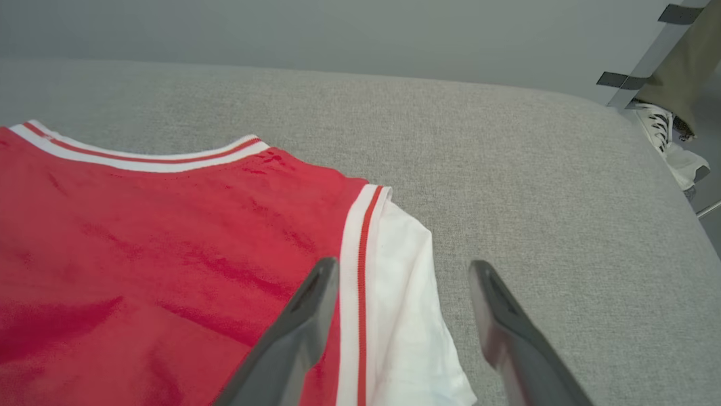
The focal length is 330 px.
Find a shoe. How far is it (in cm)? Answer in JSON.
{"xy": [688, 165], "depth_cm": 59.0}
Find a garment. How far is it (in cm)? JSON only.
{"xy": [137, 255], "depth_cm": 16.8}
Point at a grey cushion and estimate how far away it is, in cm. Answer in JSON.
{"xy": [525, 172], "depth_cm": 24.4}
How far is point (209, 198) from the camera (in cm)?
19.1
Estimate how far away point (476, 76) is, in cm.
46.8
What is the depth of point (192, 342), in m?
0.152
